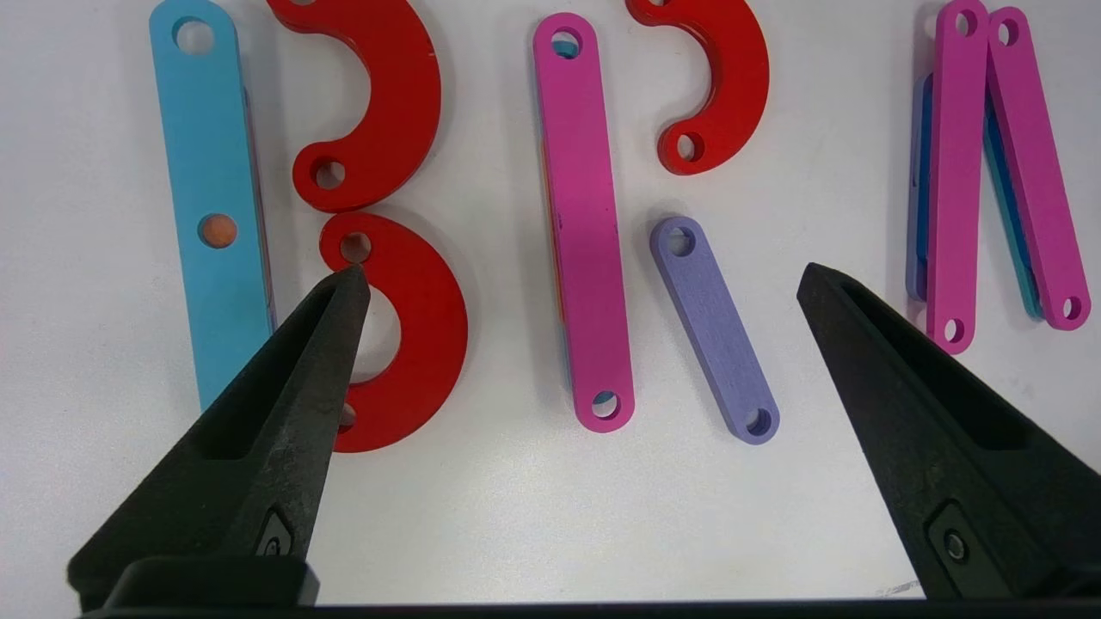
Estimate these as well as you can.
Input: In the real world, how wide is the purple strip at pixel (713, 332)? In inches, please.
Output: The span of the purple strip at pixel (713, 332) from edge to edge is 0.8 inches.
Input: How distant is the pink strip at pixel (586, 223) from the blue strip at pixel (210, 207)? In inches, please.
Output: The 3D distance between the blue strip at pixel (210, 207) and the pink strip at pixel (586, 223) comes to 4.2 inches.
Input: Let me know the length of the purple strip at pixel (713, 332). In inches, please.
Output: At full length, the purple strip at pixel (713, 332) measures close to 3.5 inches.
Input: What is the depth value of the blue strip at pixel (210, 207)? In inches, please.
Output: In this image, the depth of the blue strip at pixel (210, 207) is roughly 5.8 inches.
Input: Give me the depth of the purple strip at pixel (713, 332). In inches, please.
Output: Judging by eye, the purple strip at pixel (713, 332) is 7.5 inches from the camera.
